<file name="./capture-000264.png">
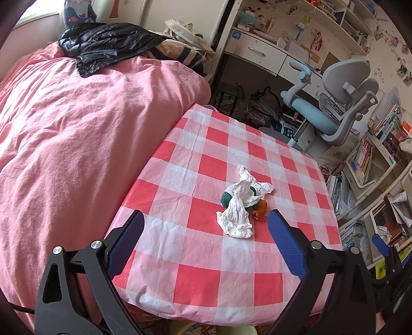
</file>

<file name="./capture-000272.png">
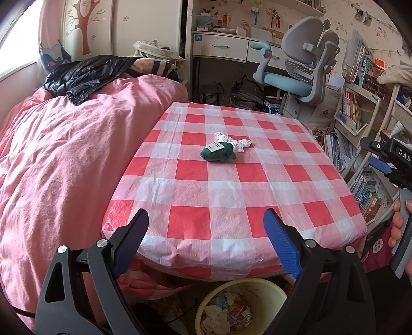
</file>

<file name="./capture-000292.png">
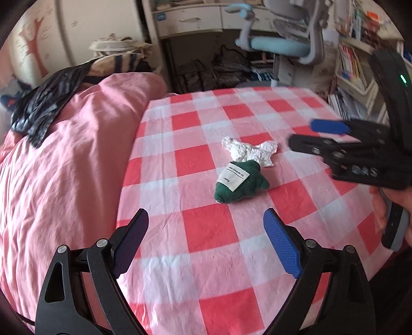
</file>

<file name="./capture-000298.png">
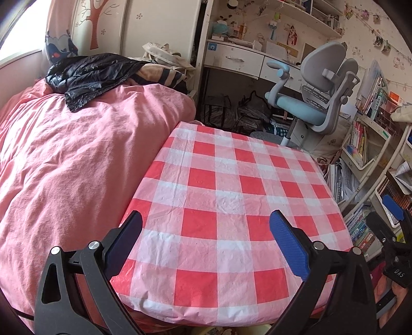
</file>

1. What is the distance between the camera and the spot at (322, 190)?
Approximately 369 millimetres
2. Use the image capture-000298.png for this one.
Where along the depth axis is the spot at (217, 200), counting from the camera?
Approximately 295 millimetres
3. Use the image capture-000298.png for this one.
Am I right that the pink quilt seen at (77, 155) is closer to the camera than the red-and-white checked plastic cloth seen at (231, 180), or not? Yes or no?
Yes
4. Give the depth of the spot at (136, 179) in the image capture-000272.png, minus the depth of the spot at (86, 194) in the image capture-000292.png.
72 millimetres
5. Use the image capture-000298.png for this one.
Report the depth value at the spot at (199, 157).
Approximately 386 millimetres
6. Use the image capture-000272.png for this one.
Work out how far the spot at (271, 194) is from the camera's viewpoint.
Approximately 259 millimetres
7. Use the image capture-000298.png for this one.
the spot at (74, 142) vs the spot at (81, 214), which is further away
The spot at (74, 142)
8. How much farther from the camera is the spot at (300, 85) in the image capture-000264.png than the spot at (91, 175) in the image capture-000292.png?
405 millimetres
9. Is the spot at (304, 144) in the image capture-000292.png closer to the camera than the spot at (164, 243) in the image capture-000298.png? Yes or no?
Yes
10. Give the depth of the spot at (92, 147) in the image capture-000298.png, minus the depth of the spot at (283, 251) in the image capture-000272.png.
183 millimetres
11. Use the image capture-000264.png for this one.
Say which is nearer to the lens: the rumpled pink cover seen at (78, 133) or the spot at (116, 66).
The rumpled pink cover seen at (78, 133)
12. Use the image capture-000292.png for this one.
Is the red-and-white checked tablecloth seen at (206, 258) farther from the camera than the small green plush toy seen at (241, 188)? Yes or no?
No
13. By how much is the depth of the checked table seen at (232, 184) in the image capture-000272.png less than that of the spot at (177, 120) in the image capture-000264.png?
122 millimetres
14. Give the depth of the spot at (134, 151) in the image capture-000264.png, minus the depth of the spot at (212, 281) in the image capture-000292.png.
122 millimetres
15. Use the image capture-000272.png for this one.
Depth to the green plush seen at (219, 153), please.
Approximately 301 millimetres
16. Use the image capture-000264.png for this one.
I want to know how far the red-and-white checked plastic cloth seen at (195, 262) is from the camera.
Approximately 181 millimetres
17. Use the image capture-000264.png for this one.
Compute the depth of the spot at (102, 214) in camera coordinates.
Approximately 176 millimetres
